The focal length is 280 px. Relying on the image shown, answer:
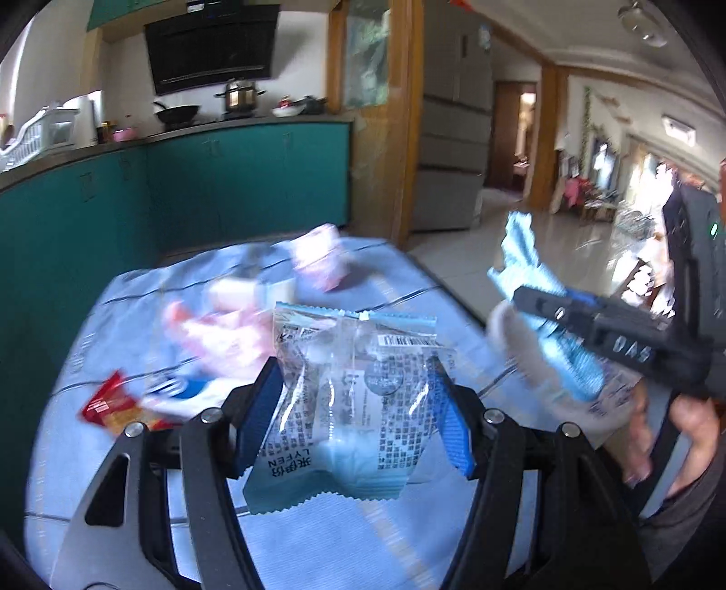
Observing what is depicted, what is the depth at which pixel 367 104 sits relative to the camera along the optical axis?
1.351 meters

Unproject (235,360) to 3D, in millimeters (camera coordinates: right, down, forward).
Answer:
(-95, 55, 209)

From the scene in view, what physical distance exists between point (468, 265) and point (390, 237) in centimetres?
58.2

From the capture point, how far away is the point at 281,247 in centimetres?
49.4

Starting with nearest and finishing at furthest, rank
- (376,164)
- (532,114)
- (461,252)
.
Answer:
(376,164) < (461,252) < (532,114)

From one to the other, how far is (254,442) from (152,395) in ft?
0.586

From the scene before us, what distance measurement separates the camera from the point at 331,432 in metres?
0.089

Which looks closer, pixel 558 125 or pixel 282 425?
pixel 282 425

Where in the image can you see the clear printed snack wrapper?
[350,389]

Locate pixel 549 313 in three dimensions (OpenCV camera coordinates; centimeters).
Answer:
(11.7, 1.3, 13.5)

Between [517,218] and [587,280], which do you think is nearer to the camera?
[517,218]

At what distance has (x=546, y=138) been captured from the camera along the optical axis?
2913 millimetres

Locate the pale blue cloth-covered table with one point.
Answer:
(70,470)

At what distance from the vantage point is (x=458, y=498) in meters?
0.153

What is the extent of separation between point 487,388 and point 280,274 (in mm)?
323

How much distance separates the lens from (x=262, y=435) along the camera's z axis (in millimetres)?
81

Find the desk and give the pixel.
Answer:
[90, 454]

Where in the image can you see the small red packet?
[108,404]

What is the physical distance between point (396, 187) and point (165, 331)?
46.44 inches

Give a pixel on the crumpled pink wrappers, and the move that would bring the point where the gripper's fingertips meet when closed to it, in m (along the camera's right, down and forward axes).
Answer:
(228, 331), offset (-0.103, -0.002, 0.084)

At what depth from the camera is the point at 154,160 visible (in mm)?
1199

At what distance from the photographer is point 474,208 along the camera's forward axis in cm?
203.4
